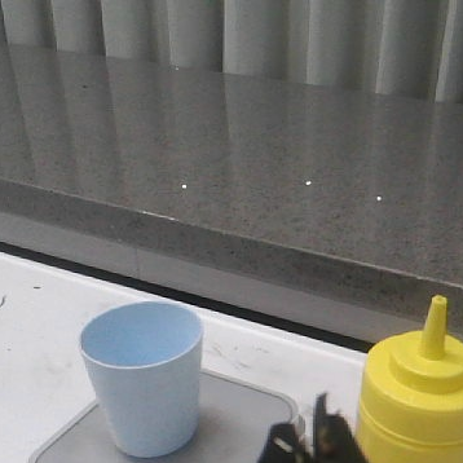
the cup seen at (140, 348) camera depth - 42.9 centimeters.
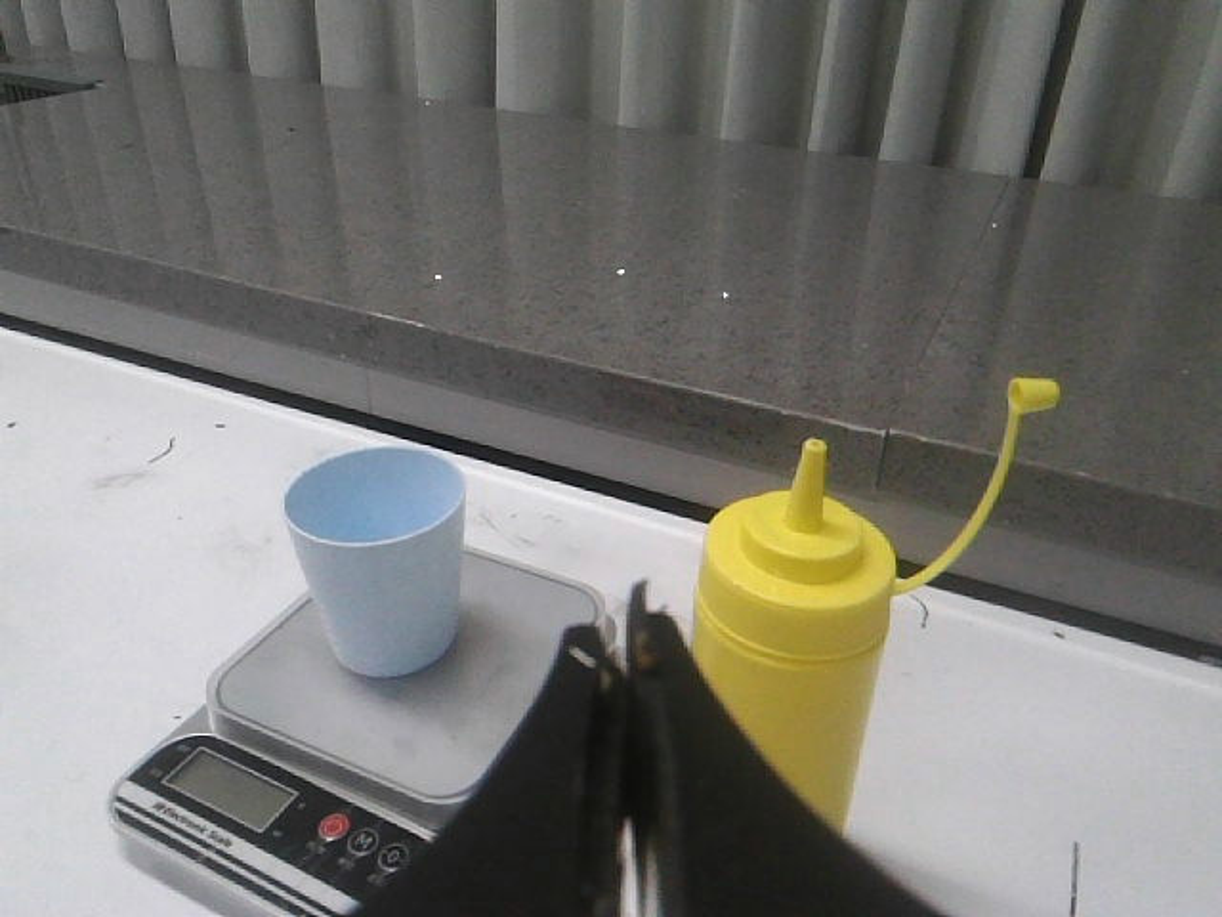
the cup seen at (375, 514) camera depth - 43.0 centimeters.
